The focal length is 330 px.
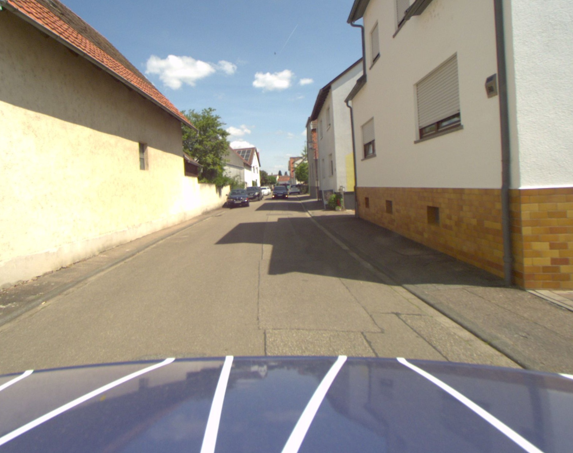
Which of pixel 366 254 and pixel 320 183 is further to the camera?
pixel 320 183

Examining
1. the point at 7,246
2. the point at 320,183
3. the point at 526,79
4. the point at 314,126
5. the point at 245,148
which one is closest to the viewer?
the point at 526,79

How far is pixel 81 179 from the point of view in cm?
722

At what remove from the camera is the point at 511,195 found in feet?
16.4

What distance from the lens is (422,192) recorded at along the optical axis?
7992 mm

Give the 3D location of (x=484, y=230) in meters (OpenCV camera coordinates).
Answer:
(2.94, 0.02, 5.77)

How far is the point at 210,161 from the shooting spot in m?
23.5

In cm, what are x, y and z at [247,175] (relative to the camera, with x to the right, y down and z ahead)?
(-562, -684, 4450)

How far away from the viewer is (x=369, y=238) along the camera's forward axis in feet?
33.0

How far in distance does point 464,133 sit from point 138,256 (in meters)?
7.86

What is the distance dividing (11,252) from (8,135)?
6.80 ft

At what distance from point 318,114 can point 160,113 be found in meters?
15.0

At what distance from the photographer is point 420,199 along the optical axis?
8.10 m

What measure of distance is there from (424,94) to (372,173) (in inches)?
186

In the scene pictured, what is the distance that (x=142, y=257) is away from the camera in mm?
8710

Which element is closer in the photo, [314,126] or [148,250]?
[148,250]

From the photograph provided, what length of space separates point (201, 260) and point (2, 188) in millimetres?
4203

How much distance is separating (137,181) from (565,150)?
1008 cm

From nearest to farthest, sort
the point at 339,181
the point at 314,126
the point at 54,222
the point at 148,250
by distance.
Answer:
1. the point at 54,222
2. the point at 148,250
3. the point at 339,181
4. the point at 314,126

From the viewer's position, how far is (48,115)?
19.7 ft

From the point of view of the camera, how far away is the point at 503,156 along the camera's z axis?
17.0ft

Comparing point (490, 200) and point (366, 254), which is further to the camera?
point (366, 254)

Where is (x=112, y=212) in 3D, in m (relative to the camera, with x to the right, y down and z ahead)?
(-4.90, -0.36, 8.70)
